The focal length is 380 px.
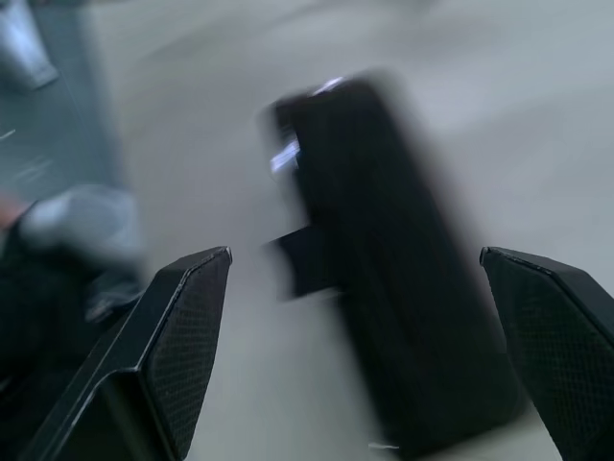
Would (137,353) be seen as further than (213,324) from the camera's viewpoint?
No

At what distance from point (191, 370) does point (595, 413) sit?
0.227 feet

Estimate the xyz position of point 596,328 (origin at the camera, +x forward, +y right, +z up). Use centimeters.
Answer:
(6.2, 4.8, -1.6)

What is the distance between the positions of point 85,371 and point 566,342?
0.081 meters

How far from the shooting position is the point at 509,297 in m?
0.088

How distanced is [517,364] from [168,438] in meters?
0.075

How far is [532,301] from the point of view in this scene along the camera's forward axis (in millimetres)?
78

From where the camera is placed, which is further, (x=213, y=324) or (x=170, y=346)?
(x=213, y=324)

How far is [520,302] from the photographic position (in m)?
0.083

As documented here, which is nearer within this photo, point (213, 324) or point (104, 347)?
point (104, 347)

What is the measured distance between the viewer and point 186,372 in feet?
0.228

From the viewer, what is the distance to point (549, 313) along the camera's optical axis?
0.072 meters

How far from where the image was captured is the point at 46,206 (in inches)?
16.80

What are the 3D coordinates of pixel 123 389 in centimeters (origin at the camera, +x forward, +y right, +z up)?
(5.6, -2.7, -2.4)

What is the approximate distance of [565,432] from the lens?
0.222 feet

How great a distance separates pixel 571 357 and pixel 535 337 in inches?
0.44

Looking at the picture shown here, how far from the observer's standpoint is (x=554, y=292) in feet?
0.231

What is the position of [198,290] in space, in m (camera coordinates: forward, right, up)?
(0.077, -0.021, -0.012)

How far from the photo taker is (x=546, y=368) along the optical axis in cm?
7.3
